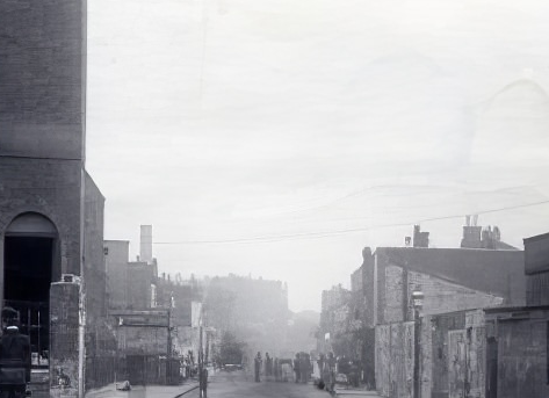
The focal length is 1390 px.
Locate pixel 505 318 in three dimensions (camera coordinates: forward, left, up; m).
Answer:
(36.28, -6.04, -3.13)

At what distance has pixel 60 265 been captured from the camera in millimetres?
26594

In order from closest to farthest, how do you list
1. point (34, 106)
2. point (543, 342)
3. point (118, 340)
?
point (34, 106), point (543, 342), point (118, 340)

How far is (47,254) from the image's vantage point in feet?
88.5

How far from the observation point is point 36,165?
2664cm

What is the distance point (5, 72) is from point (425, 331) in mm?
21417

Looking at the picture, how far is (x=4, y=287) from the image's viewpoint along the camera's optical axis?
26627 mm

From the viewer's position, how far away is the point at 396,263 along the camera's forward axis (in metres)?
76.5

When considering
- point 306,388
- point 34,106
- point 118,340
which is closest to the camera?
point 34,106

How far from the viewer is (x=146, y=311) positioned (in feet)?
251

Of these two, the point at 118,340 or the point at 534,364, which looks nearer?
the point at 534,364

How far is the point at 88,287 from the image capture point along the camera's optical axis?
47571 mm

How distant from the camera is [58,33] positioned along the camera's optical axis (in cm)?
2662

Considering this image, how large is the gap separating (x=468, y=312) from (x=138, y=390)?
55.2 feet

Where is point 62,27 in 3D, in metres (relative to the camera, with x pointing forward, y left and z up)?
(26.65, 4.01, 3.25)

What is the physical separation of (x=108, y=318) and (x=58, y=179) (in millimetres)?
36956

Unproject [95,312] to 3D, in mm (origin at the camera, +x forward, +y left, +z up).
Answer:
(54700, 6895, -4394)

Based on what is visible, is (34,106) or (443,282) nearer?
(34,106)

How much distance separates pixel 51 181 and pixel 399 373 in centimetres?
2423

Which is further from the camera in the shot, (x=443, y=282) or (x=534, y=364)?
(x=443, y=282)

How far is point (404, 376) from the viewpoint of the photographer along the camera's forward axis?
47.3 m

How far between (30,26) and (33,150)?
7.68 ft

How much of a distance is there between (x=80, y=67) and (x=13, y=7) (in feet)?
5.48
